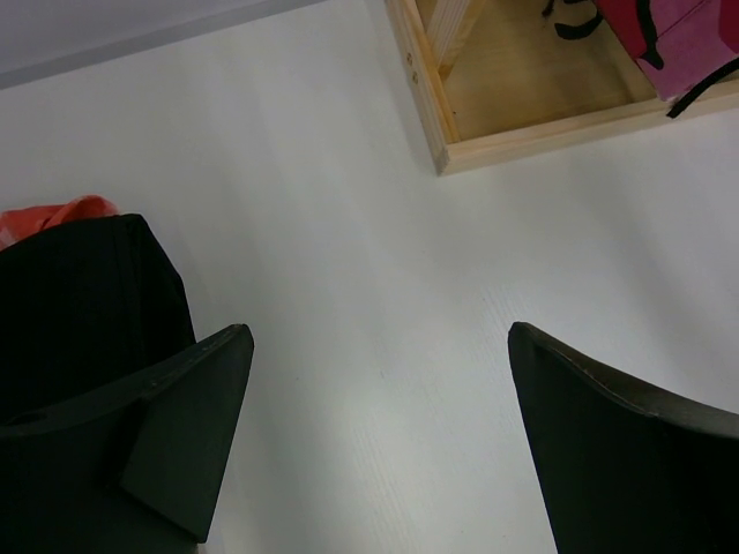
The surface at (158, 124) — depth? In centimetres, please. around 48.6 cm
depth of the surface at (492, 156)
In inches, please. around 19.1 in
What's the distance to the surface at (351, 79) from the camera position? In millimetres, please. around 516 mm
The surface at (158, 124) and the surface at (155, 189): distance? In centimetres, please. around 7.5 cm
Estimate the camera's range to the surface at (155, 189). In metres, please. around 0.474 m
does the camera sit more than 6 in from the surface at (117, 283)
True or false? true
